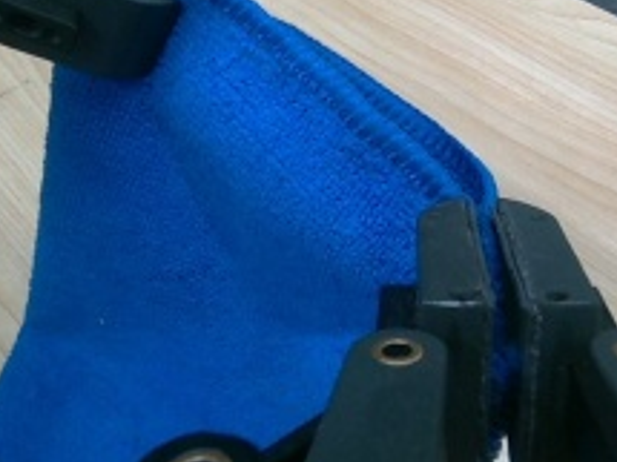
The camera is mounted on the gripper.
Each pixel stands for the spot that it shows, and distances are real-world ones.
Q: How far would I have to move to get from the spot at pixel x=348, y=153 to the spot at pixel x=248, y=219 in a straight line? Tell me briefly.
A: Around 45 millimetres.
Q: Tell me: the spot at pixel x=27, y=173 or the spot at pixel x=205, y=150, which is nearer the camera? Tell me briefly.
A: The spot at pixel x=205, y=150 sits closer.
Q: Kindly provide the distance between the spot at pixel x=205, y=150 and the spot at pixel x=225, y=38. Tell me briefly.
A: Close to 25 millimetres.
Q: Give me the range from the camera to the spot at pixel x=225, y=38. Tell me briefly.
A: Depth: 141 millimetres.
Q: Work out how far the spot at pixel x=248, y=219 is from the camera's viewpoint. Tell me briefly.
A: Around 145 millimetres.
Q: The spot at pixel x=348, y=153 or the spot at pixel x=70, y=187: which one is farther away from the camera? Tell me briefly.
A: The spot at pixel x=70, y=187, it's more distant.
